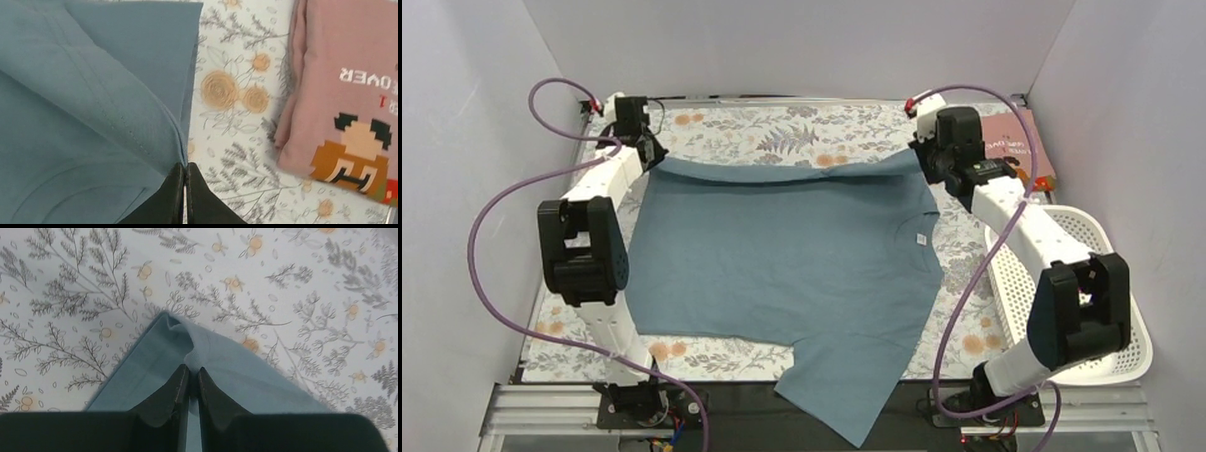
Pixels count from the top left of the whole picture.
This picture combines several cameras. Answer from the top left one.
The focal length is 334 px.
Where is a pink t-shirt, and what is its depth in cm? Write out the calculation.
Position in the image: (366, 115)
Edges: (341, 187), (388, 0)
Apparent span = √((388 - 341)² + (187 - 0)²) = 193 px
Real span ≈ 20.6 cm
Distance = focal length × real span / apparent span = 334 × 20.6 / 193 = 35.6 cm
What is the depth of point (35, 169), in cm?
27.5
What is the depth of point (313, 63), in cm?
32.6
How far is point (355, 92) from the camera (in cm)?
33.8
